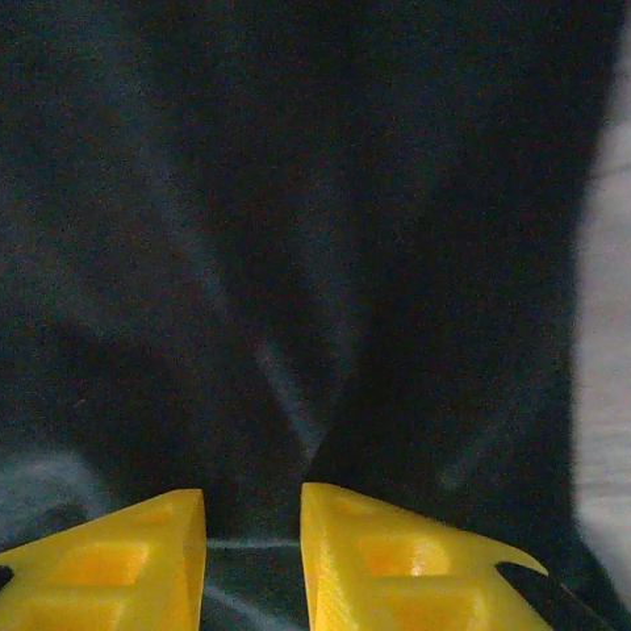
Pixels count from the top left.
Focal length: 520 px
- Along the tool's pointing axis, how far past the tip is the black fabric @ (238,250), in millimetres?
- 16 mm
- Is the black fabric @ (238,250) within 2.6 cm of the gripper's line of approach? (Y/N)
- N
